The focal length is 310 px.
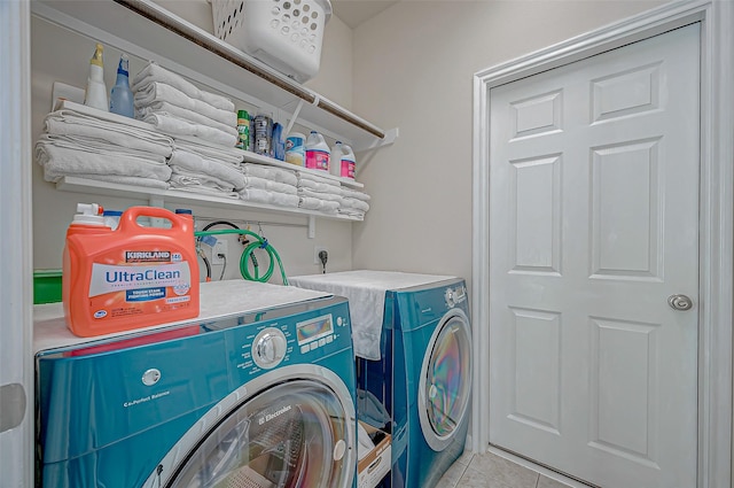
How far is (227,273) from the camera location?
5.18ft

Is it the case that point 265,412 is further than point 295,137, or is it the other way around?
point 295,137

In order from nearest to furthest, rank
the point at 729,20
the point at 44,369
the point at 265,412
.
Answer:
the point at 44,369
the point at 265,412
the point at 729,20

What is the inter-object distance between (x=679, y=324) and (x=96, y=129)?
232cm

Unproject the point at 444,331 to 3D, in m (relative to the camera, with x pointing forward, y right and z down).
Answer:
(1.48, 0.37, 0.42)

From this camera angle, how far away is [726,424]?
3.85 ft

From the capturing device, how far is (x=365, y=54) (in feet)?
7.56

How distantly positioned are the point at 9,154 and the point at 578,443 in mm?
2202

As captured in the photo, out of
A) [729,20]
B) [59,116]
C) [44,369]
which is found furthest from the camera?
[729,20]

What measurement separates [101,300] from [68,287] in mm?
78

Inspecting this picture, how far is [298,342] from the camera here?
82cm

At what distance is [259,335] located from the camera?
2.44 feet

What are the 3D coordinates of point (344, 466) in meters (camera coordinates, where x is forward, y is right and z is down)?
(0.96, -0.07, 0.69)

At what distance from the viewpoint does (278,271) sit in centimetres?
182

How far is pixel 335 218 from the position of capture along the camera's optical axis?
6.83 ft

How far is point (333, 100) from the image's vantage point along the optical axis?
2215 mm

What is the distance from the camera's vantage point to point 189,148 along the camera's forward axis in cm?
120

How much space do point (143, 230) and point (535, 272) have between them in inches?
68.1

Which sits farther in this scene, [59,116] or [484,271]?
[484,271]

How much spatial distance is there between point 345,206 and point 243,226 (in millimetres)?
642

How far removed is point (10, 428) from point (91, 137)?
0.88m

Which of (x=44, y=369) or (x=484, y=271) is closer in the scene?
(x=44, y=369)

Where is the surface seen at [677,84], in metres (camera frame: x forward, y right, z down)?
(1.32, 1.33, -0.69)
